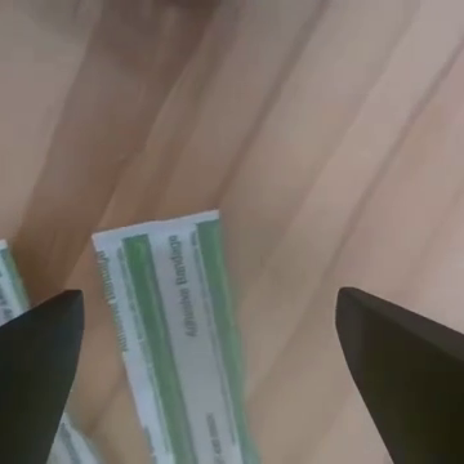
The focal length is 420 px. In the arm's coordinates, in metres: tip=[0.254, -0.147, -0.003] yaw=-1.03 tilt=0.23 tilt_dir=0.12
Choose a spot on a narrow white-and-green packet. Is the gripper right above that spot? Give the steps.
Narrow white-and-green packet: pixel (159, 257)
Where the gripper would land: (211, 295)
Error right in the picture ≈ -0.014 m
Error up in the picture ≈ 0.011 m
Picture right, in the arm's axes = (cos(yaw), sin(yaw)) = (cos(-1.03), sin(-1.03)) = (0.515, -0.857)
Picture up, in the arm's axes = (-sin(yaw), cos(yaw)) = (0.857, 0.515)
Move = error right × picture right + error up × picture up = -0.014 × (0.515, -0.857) + 0.011 × (0.857, 0.515) = (0.002, 0.018) m
New position = tip + move = (0.254, -0.147) + (0.002, 0.018) = (0.256, -0.129) m
Length of the move = √(0.002² + 0.018²) = 0.018 m
Lined up (within 0.02 m)? 0.018 < 0.02, so yes
